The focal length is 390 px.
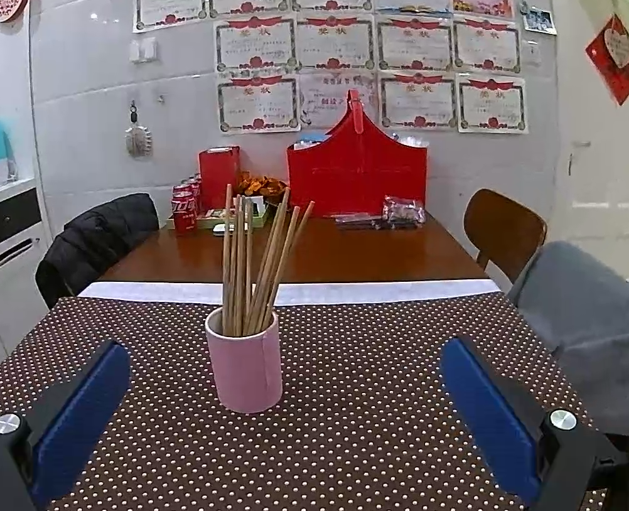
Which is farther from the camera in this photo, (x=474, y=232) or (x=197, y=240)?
(x=474, y=232)

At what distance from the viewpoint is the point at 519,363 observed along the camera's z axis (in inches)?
18.63

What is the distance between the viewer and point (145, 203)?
1109 mm

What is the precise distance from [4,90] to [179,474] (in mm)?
1680

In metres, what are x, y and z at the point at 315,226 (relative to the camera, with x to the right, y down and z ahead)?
(0.003, -0.081, 1.071)

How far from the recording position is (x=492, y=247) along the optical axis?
1.025m

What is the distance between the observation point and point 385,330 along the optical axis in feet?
1.905

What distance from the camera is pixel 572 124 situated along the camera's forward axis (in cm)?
120.0

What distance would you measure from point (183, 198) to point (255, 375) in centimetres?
72.0

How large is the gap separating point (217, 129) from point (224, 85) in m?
0.156

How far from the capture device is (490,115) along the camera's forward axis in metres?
1.201

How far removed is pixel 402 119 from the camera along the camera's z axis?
48.04 inches

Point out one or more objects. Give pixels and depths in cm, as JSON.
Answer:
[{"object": "grey garment", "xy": [598, 334], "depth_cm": 48.5}]

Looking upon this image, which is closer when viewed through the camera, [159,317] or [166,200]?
[159,317]

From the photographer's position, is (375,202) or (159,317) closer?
(159,317)

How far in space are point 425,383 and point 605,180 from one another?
155.3cm

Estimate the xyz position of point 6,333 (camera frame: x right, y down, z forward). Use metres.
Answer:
(-1.144, 0.320, 1.098)

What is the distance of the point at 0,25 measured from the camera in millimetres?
1009
